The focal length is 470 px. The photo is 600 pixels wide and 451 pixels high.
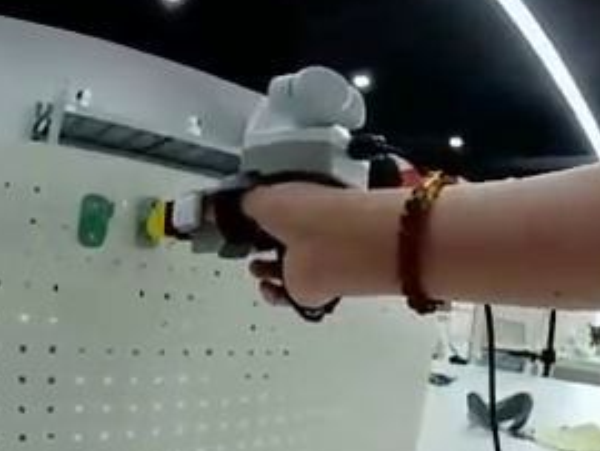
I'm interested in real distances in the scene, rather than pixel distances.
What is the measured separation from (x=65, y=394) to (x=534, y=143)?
17.720ft

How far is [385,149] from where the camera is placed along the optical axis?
0.297m

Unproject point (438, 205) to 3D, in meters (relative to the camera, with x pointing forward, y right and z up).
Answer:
(0.201, 0.061, 0.010)

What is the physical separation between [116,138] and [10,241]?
239.2 centimetres

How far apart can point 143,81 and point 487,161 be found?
408.7 cm

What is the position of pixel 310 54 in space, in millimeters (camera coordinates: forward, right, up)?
(3602, 104, 1376)

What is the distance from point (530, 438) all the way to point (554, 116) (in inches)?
163.32

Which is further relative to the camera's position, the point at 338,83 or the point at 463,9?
the point at 463,9

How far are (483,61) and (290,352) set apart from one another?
367.4cm

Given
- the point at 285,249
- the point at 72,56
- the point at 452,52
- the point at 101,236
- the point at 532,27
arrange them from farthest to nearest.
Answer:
the point at 452,52, the point at 72,56, the point at 532,27, the point at 101,236, the point at 285,249

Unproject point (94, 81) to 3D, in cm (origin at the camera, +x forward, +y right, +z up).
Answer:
(277.7, -130.4, 99.1)

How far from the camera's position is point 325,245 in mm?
237

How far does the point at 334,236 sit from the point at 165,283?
9.07 inches

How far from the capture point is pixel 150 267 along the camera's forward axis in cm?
40.1

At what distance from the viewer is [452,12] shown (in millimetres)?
2949

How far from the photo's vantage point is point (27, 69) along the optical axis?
96.54 inches

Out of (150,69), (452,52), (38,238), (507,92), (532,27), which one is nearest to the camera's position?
(38,238)

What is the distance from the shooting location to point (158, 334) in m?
0.404

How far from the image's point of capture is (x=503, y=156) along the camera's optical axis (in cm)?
521.9

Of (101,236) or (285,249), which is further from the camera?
(101,236)

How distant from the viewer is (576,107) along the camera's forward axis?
3097mm

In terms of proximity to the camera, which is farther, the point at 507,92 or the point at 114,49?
the point at 507,92

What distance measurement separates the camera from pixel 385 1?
2931 mm
